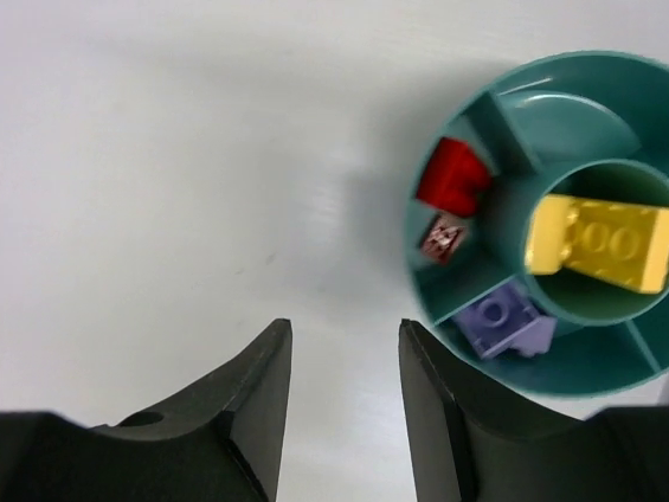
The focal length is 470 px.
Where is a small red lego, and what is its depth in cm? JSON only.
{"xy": [456, 173], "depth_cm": 20.2}
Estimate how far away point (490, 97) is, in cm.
19.2
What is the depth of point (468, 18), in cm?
26.8
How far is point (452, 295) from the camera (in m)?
0.217
